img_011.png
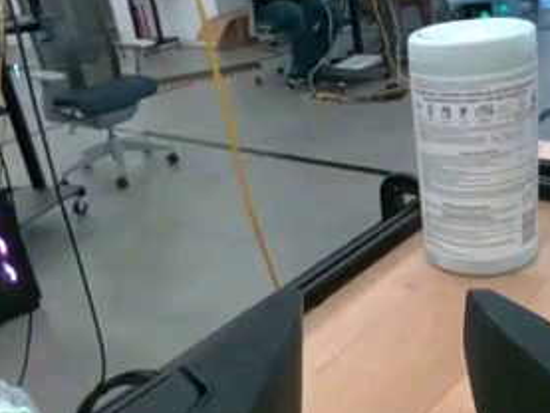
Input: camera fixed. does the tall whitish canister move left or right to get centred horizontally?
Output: left
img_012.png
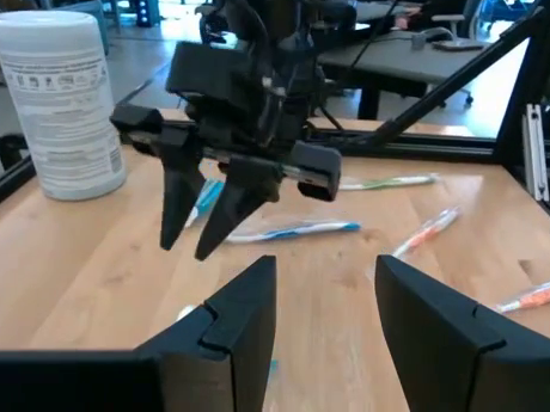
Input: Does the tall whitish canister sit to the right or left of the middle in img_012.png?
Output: left
